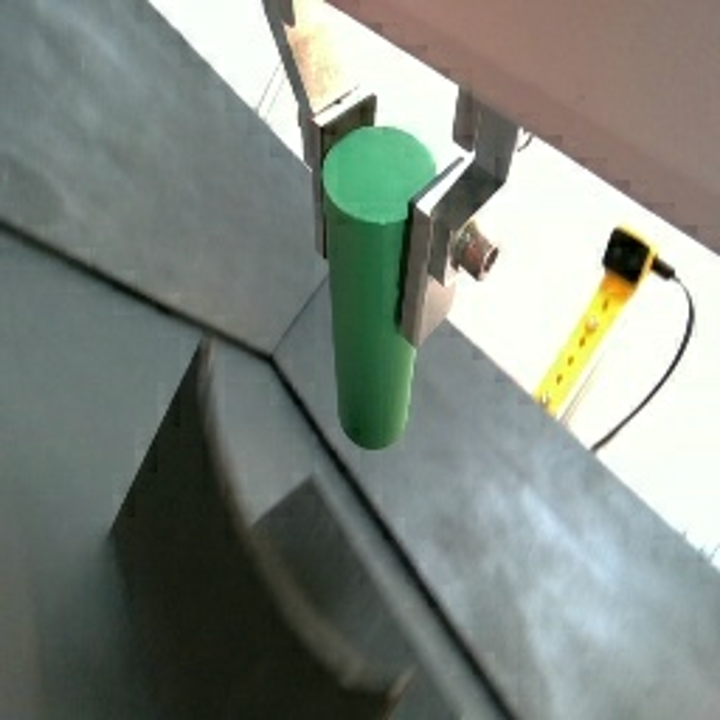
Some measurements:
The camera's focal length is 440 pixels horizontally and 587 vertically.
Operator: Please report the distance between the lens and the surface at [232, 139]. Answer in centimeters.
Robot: 46.0 centimeters
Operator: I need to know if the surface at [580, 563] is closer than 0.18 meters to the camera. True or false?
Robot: False
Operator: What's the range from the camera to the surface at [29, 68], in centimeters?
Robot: 31.2 centimeters
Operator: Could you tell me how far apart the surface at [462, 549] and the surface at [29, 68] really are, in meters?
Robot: 0.418 meters
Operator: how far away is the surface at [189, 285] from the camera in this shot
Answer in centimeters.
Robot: 40.4 centimeters
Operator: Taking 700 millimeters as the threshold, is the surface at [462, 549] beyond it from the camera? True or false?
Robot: False
